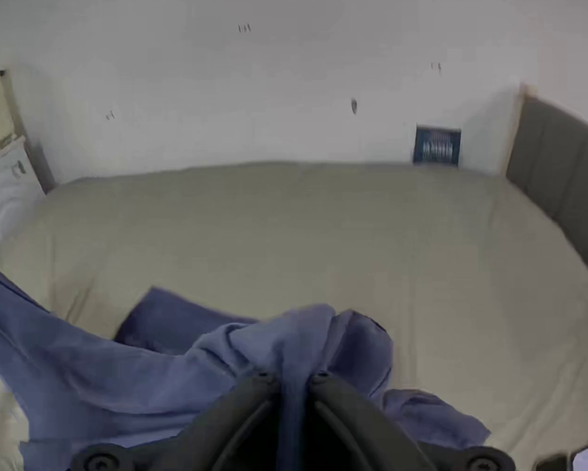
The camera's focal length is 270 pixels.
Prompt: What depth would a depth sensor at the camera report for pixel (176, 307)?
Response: The camera is 17 inches from pixel (176, 307).

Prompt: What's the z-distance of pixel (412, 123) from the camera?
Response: Roughly 32 inches from the viewpoint.

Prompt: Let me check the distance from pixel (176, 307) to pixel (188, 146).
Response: Looks like 29 inches.

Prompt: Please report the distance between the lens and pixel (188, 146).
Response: It's roughly 38 inches from the lens.

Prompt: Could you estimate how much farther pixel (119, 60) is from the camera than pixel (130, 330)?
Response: That's about 14 inches.

